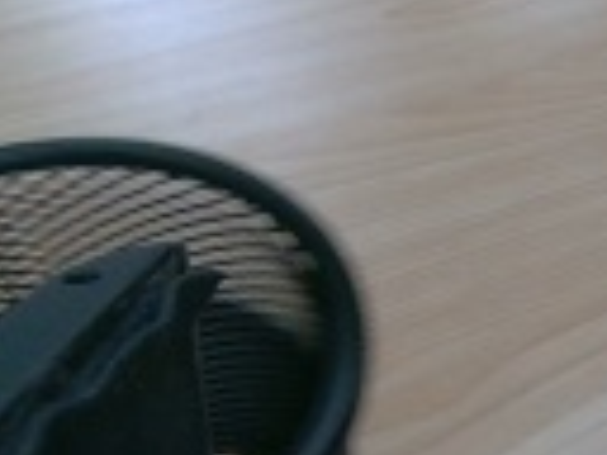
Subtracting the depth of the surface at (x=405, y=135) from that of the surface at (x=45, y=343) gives -25 cm.
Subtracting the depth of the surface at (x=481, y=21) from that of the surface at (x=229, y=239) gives -21 cm.
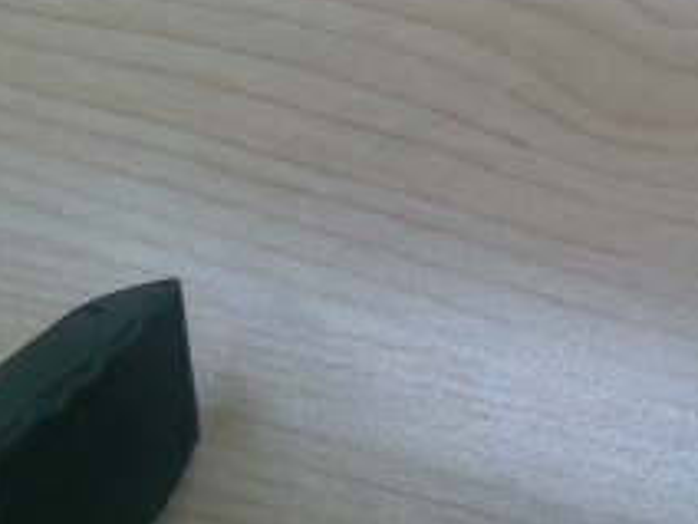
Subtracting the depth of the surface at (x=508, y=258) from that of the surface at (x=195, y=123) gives 2 cm.
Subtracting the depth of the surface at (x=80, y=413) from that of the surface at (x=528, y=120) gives 5 cm.
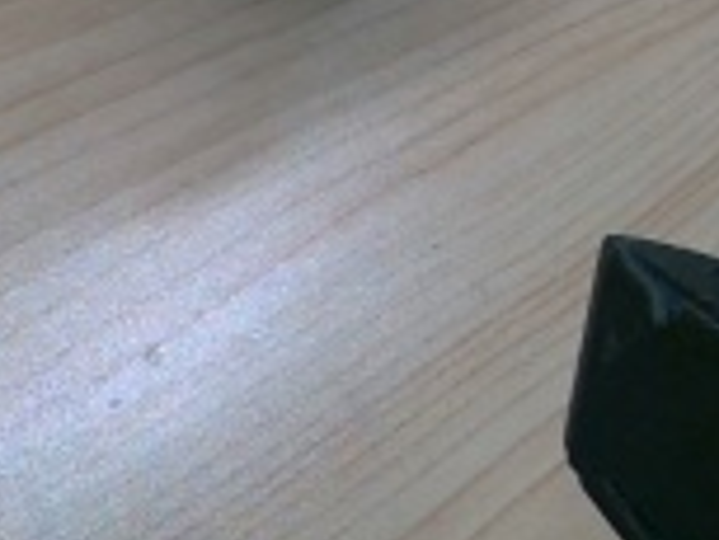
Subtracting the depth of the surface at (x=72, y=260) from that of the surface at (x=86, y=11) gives 3 cm.
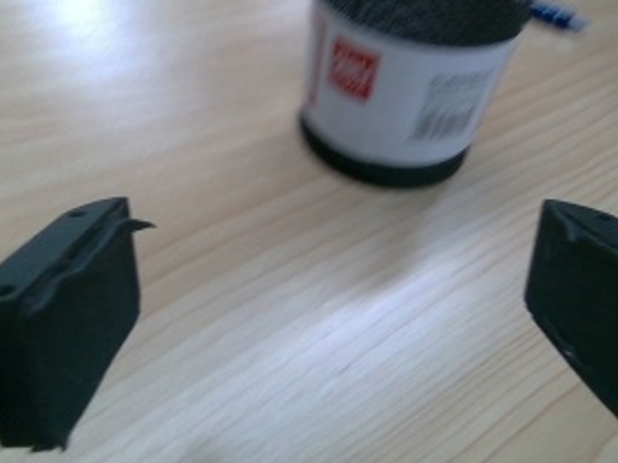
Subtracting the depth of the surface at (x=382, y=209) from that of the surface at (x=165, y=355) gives -5 cm.
